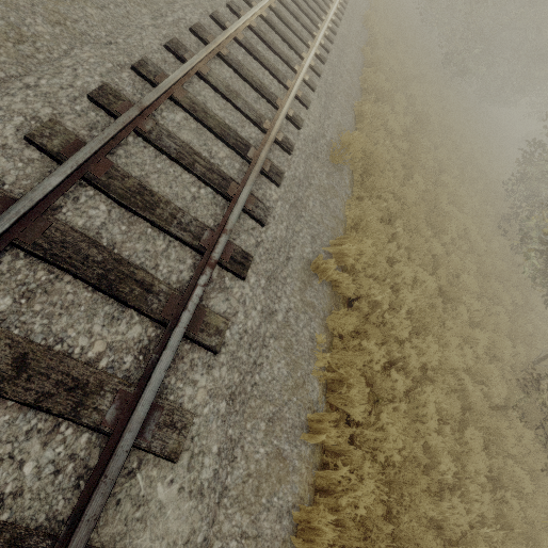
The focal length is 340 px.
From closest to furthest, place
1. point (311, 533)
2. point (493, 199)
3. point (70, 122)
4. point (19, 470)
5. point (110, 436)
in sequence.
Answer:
1. point (19, 470)
2. point (110, 436)
3. point (311, 533)
4. point (70, 122)
5. point (493, 199)

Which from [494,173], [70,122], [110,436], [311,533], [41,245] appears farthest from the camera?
[494,173]

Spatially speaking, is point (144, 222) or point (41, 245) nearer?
point (41, 245)

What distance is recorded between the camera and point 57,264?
290cm

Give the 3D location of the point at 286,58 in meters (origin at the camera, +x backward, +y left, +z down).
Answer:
(-7.70, -0.30, -4.89)

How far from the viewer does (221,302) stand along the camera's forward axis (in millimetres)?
3762

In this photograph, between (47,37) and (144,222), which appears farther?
(47,37)

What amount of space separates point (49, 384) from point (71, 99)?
9.91ft

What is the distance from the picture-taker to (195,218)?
13.1 feet

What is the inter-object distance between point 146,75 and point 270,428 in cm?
467

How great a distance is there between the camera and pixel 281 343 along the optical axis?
4210 mm

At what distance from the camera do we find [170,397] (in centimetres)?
301

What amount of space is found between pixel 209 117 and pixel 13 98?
2312mm

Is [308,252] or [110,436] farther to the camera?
[308,252]

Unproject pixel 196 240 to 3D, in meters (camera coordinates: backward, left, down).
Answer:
(-3.86, 0.86, -0.38)

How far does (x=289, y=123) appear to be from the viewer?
6561 mm

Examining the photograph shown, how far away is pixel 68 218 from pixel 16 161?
0.65 m

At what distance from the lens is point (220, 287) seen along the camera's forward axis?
12.6 ft

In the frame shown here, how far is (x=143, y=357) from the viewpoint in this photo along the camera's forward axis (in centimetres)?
302

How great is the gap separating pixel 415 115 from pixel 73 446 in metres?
16.3

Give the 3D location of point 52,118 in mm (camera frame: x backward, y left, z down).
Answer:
(-3468, 2174, -1533)

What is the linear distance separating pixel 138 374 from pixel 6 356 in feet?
2.94

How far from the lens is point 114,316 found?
9.95ft
